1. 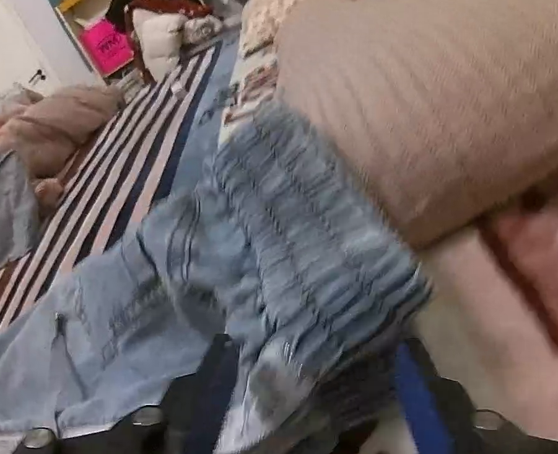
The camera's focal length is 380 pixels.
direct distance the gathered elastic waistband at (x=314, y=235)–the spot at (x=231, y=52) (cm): 96.7
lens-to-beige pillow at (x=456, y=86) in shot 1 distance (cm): 17.5
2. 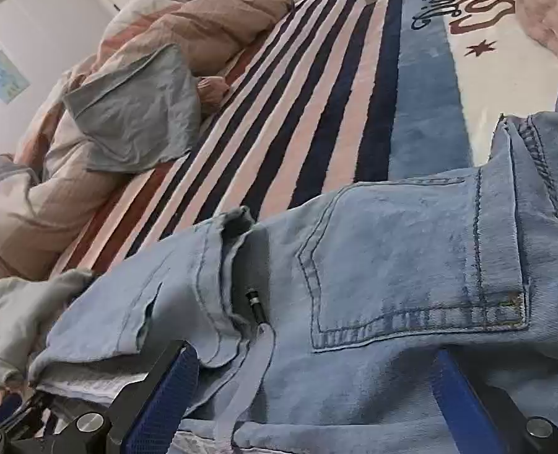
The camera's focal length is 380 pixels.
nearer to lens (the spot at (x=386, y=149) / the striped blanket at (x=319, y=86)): spot at (x=386, y=149)
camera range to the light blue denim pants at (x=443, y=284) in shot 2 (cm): 12.4
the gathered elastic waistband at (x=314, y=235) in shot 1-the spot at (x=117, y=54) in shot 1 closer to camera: gathered elastic waistband at (x=314, y=235) in shot 1
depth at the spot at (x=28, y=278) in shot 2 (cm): 70.0
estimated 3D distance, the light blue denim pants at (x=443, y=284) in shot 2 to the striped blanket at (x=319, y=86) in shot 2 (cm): 43.9
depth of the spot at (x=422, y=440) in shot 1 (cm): 7.7
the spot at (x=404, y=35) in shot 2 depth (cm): 46.9
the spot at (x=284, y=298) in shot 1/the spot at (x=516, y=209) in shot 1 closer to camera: spot at (x=284, y=298) in shot 1
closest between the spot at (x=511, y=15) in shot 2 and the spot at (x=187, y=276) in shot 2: spot at (x=187, y=276) in shot 2
